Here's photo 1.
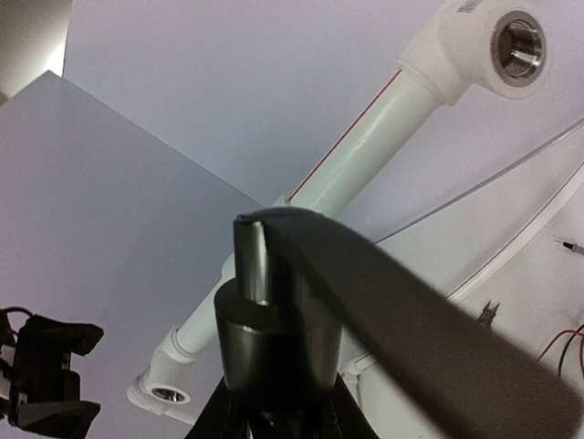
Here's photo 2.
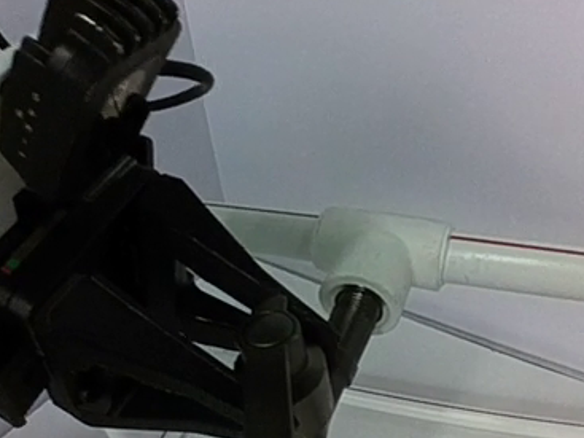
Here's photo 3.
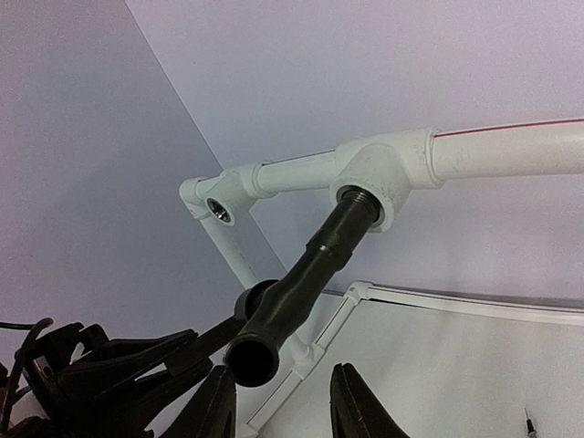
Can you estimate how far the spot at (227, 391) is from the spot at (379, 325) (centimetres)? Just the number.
52.9
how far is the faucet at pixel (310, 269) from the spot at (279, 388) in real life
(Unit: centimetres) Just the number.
48.4
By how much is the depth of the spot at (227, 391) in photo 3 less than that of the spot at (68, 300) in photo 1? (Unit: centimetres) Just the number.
37.8
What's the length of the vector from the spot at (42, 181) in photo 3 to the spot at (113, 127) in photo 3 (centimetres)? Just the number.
16.3
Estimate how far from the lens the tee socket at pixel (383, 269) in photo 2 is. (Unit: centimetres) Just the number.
23.3
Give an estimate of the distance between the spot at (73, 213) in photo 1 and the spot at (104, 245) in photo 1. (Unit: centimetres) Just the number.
9.2
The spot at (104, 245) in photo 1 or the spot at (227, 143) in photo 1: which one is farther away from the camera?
spot at (227, 143) in photo 1
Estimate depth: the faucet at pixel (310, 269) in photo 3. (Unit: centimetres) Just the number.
12.4
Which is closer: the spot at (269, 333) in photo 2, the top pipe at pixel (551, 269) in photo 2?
spot at (269, 333) in photo 2
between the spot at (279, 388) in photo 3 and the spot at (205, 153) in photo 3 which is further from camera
spot at (205, 153) in photo 3
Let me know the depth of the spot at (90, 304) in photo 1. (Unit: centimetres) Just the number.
48.0
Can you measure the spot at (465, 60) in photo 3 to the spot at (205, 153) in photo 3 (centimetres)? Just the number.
51.5
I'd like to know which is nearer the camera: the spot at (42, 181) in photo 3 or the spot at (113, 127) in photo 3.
spot at (42, 181) in photo 3
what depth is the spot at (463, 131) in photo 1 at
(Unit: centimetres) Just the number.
49.5
